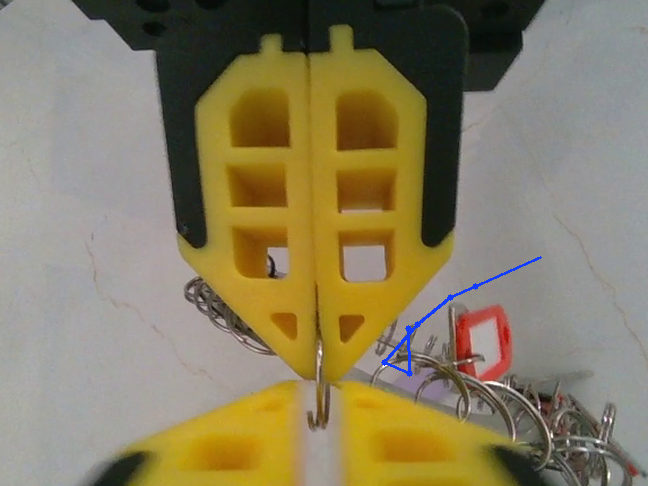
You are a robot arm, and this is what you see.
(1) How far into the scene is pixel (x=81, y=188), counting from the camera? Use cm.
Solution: 45.4 cm
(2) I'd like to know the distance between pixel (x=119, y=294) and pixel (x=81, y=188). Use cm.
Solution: 13.6 cm
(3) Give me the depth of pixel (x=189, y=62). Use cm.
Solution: 7.6 cm
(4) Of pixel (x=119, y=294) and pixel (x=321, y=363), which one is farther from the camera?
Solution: Pixel (x=119, y=294)
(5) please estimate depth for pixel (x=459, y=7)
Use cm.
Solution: 9.5 cm
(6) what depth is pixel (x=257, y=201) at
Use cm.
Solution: 9.4 cm
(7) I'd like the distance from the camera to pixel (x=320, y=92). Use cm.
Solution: 7.6 cm
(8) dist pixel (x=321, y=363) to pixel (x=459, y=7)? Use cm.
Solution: 8.0 cm
